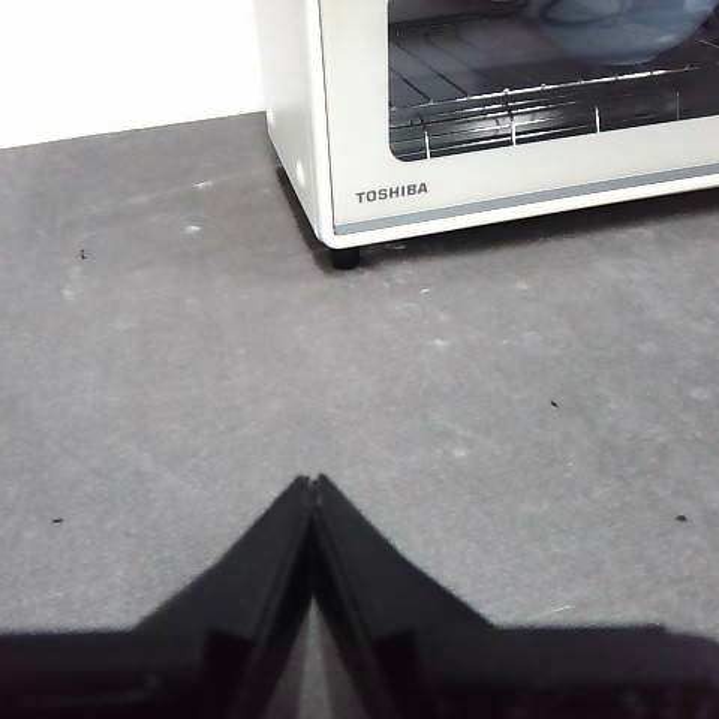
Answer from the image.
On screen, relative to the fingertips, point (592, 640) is lower.
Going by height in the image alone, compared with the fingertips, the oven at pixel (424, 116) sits higher.
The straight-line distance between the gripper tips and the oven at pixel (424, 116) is 0.289 m.
